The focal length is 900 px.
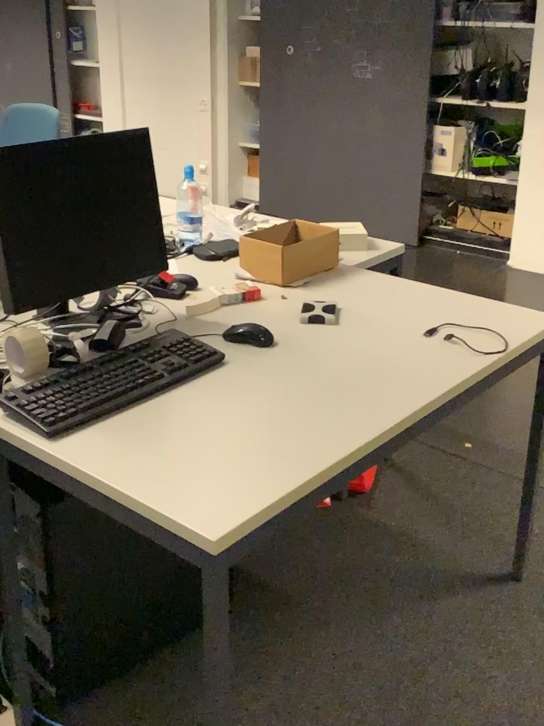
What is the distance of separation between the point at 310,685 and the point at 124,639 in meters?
0.43

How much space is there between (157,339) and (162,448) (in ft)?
1.47

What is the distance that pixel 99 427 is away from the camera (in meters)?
1.61

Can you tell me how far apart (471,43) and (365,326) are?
3.31 m

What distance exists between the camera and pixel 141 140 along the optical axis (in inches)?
83.6

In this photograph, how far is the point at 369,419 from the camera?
1665mm

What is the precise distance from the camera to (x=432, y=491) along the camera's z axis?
2804 mm

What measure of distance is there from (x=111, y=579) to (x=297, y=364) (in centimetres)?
63

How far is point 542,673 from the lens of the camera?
2111 mm

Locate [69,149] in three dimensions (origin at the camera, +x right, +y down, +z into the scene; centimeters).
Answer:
(-44, -46, 189)

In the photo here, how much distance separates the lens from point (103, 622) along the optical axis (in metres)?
2.01

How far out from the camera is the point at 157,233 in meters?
2.20

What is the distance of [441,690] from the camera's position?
6.74 ft

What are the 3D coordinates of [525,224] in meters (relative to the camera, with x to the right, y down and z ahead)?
(1.32, -0.72, 4.71)

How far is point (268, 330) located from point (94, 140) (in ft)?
1.88

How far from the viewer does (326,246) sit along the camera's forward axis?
2432 millimetres

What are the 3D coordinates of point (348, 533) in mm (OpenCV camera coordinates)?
(215, 481, 2599)
